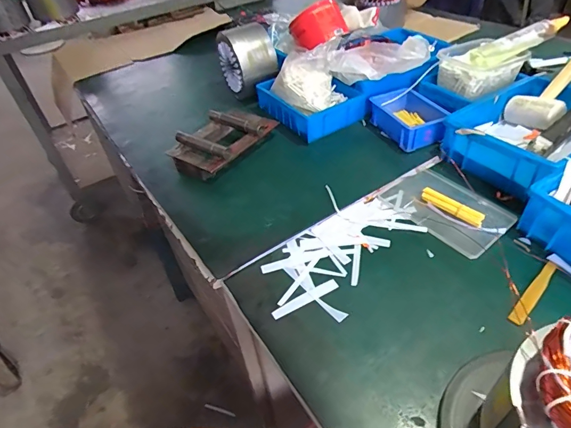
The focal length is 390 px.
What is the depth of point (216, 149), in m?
0.749
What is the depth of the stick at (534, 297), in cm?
49.4
